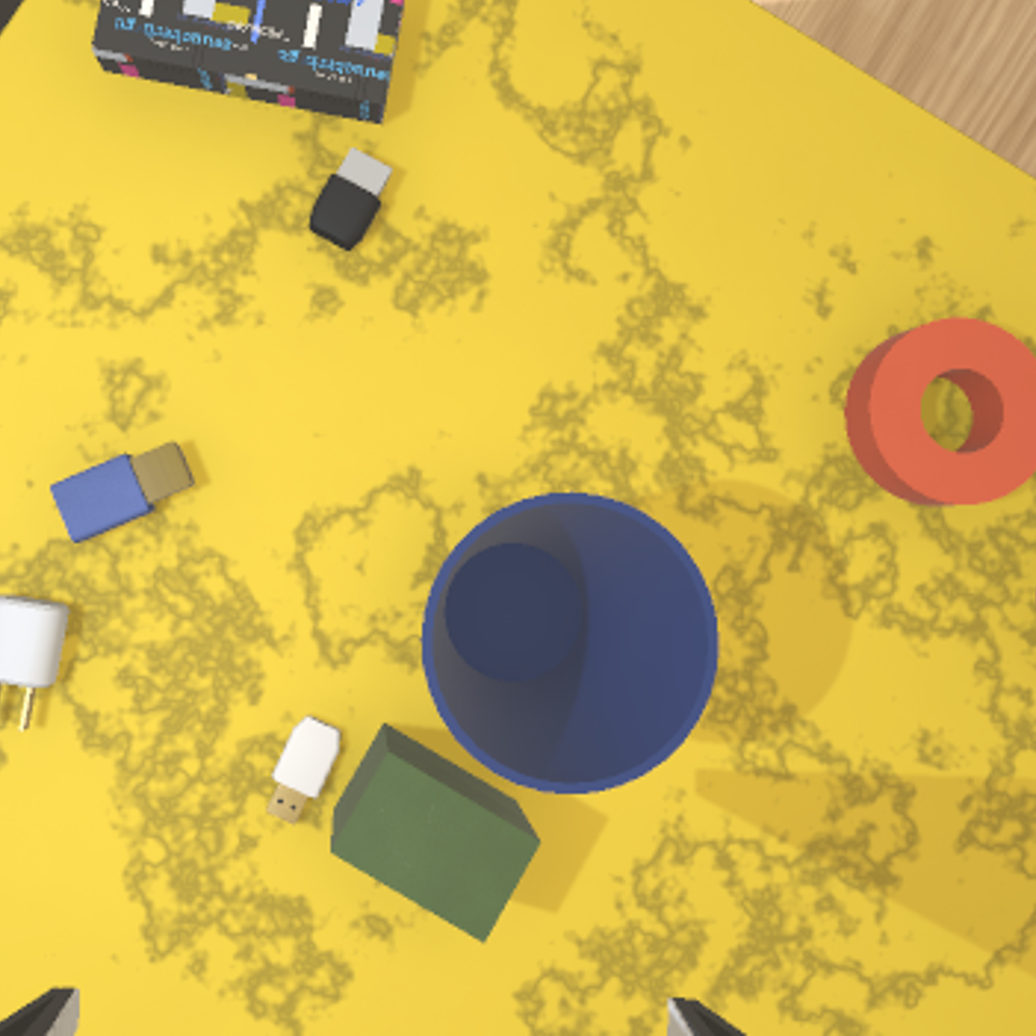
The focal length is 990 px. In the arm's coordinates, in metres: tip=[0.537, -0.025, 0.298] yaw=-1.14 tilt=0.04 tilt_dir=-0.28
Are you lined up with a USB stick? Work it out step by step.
USB stick: pixel (302, 765)
Going straight down, the gripper lands at: (362, 718)
Error right in the image ≈ -0.022 m
Error up in the image ≈ -0.016 m
Image right, in the arm's axes = (cos(yaw), sin(yaw)) = (cos(-1.14), sin(-1.14)) = (0.418, -0.909)
Image up, in the arm's axes = (-sin(yaw), cos(yaw)) = (0.909, 0.418)
Move = error right × image right + error up × image up = -0.022 × (0.418, -0.909) + (-0.016) × (0.909, 0.418) = (-0.024, 0.013) m
Goal = tip + move = (0.537, -0.025) + (-0.024, 0.013) = (0.513, -0.012) m
Distance to move = √((-0.024)² + 0.013²) = 0.027 m
Lined up (within 0.02 m)? 0.027 ≥ 0.02, so no
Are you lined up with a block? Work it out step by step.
Block: pixel (432, 833)
Going straight down, the gripper lands at: (362, 718)
Error right in the image ≈ 0.023 m
Error up in the image ≈ -0.028 m
Image right, in the arm's axes = (cos(yaw), sin(yaw)) = (cos(-1.14), sin(-1.14)) = (0.418, -0.909)
Image up, in the arm's axes = (-sin(yaw), cos(yaw)) = (0.909, 0.418)
Move = error right × image right + error up × image up = 0.023 × (0.418, -0.909) + (-0.028) × (0.909, 0.418) = (-0.016, -0.033) m
Goal = tip + move = (0.537, -0.025) + (-0.016, -0.033) = (0.521, -0.058) m
Distance to move = √((-0.016)² + (-0.033)²) = 0.037 m
Lined up (within 0.02 m)? 0.037 ≥ 0.02, so no
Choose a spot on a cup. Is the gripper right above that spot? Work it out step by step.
Cup: pixel (571, 641)
Going straight down, the gripper lands at: (362, 718)
Error right in the image ≈ 0.079 m
Error up in the image ≈ 0.030 m
Image right, in the arm's axes = (cos(yaw), sin(yaw)) = (cos(-1.14), sin(-1.14)) = (0.418, -0.909)
Image up, in the arm's axes = (-sin(yaw), cos(yaw)) = (0.909, 0.418)
Move = error right × image right + error up × image up = 0.079 × (0.418, -0.909) + 0.030 × (0.909, 0.418) = (0.060, -0.059) m
Goal = tip + move = (0.537, -0.025) + (0.060, -0.059) = (0.597, -0.084) m
Distance to move = √(0.060² + (-0.059)²) = 0.084 m
Lined up (within 0.02 m)? 0.084 ≥ 0.02, so no
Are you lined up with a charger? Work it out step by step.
Charger: pixel (22, 647)
Going straight down, the gripper lands at: (362, 718)
Error right in the image ≈ -0.122 m
Error up in the image ≈ 0.026 m
Image right, in the arm's axes = (cos(yaw), sin(yaw)) = (cos(-1.14), sin(-1.14)) = (0.418, -0.909)
Image up, in the arm's axes = (-sin(yaw), cos(yaw)) = (0.909, 0.418)
Move = error right × image right + error up × image up = -0.122 × (0.418, -0.909) + 0.026 × (0.909, 0.418) = (-0.027, 0.122) m
Goal = tip + move = (0.537, -0.025) + (-0.027, 0.122) = (0.510, 0.097) m
Distance to move = √((-0.027)² + 0.122²) = 0.125 m
Lined up (within 0.02 m)? 0.125 ≥ 0.02, so no
